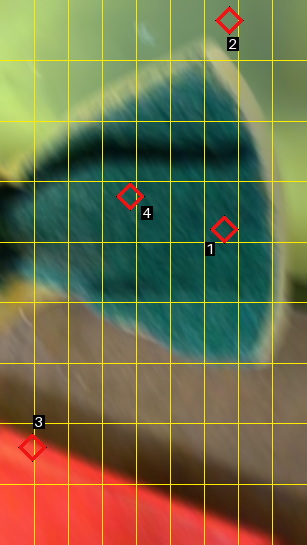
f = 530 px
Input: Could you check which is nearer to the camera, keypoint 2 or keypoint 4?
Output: keypoint 4
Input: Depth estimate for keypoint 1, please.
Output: 4.0 in
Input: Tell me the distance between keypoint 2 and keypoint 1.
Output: 6.3 in
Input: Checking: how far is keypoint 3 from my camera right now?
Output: 9.9 in
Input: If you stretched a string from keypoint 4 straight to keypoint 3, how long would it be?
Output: 7.2 in
